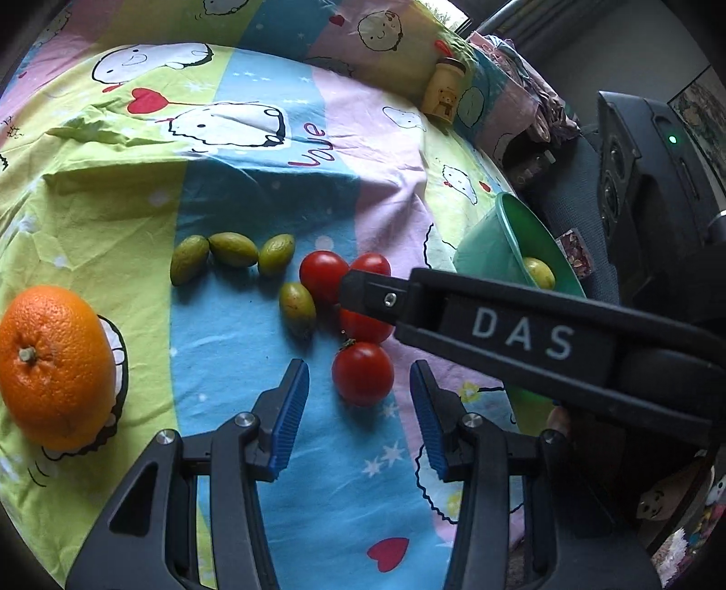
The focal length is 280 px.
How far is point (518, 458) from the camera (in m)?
0.06
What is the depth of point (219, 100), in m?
0.19
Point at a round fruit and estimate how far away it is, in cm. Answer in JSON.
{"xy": [361, 367], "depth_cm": 13.1}
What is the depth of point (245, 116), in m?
0.18
